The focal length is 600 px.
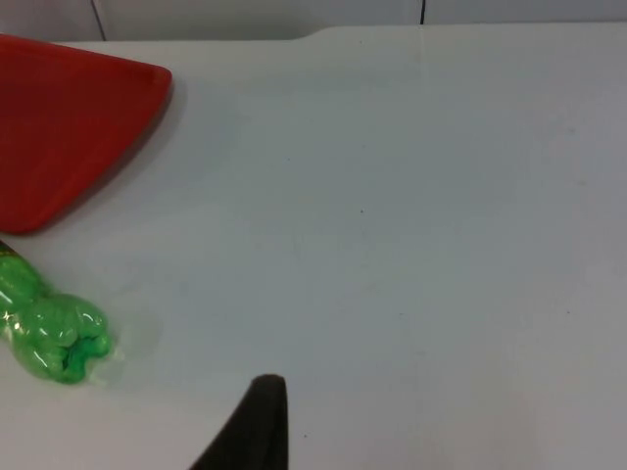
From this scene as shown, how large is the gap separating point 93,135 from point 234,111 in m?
0.14

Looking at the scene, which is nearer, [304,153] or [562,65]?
[304,153]

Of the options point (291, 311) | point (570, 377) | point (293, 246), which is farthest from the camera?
point (293, 246)

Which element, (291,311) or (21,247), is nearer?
(291,311)

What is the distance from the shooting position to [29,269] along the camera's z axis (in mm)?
447

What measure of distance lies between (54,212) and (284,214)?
0.20 metres

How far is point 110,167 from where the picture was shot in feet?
1.91

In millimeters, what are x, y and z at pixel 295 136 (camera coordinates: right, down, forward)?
(-17, -116, 599)

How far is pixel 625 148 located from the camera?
0.56 metres

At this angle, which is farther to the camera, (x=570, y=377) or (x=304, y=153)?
(x=304, y=153)

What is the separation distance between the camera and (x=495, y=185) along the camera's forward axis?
0.54 metres

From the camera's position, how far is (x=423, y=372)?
1.395ft

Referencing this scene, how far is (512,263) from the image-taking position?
48.4 centimetres

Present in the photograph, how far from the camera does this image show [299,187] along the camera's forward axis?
0.55 meters

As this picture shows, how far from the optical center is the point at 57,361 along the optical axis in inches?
16.23

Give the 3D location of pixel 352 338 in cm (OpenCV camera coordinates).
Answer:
(3.0, 6.5, 44.6)

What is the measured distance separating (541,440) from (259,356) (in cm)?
19.9

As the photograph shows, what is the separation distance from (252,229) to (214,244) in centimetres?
3.5

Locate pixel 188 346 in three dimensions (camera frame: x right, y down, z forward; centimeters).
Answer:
(-9.3, 7.1, 44.9)

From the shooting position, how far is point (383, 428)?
400mm

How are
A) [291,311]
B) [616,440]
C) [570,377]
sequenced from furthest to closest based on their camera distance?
[291,311], [570,377], [616,440]

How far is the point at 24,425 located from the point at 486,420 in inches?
12.36

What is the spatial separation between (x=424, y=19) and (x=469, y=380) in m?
0.47
